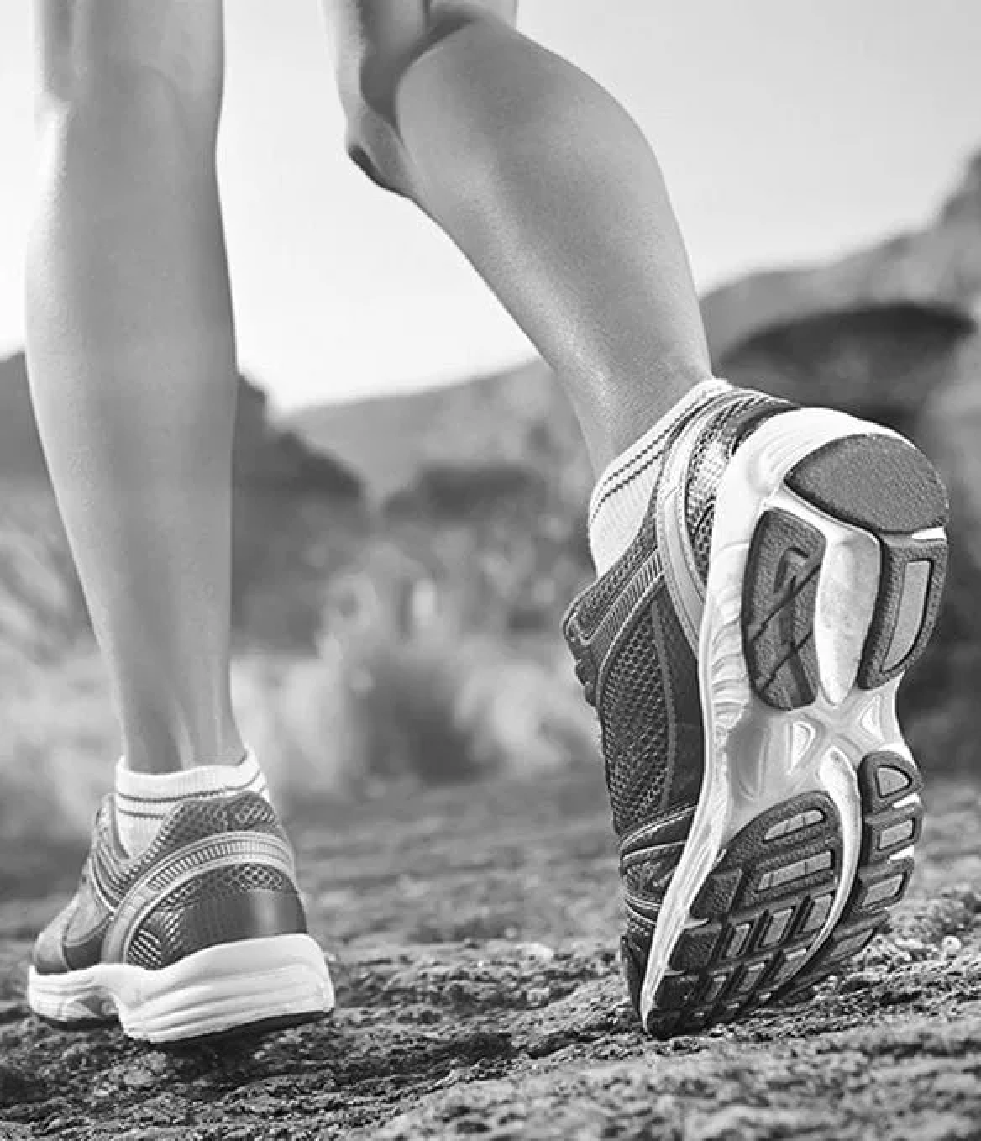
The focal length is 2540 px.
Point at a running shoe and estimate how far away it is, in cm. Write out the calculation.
Position in the image: (761, 701)
Edges: (721, 1019), (797, 409)
Size in pixels = √((797 − 721)² + (1019 − 409)²) = 615 px
Actual size ≈ 24.3 cm
Distance = focal length × actual size ÷ size in pixels = 2540 × 24.3 ÷ 615 = 100.4 cm
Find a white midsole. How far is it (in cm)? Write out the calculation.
Position in the image: (726, 691)
Edges: (645, 1019), (822, 409)
Size in pixels = √((822 − 645)² + (1019 − 409)²) = 635 px
Actual size ≈ 24.8 cm
Distance = focal length × actual size ÷ size in pixels = 2540 × 24.8 ÷ 635 = 99.2 cm
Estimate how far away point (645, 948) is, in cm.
104.0
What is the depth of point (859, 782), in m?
1.014
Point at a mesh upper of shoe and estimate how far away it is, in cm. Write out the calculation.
Position in the image: (655, 662)
Edges: (630, 930), (696, 415)
Size in pixels = √((696 − 630)² + (930 − 415)²) = 519 px
Actual size ≈ 21.1 cm
Distance = focal length × actual size ÷ size in pixels = 2540 × 21.1 ÷ 519 = 103.3 cm
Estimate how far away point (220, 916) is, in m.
1.147
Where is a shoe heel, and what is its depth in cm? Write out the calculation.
Position in the image: (224, 990)
Edges: (116, 1007), (328, 975)
Size in pixels = √((328 − 116)² + (1007 − 975)²) = 214 px
Actual size ≈ 9.6 cm
Distance = focal length × actual size ÷ size in pixels = 2540 × 9.6 ÷ 214 = 113.9 cm
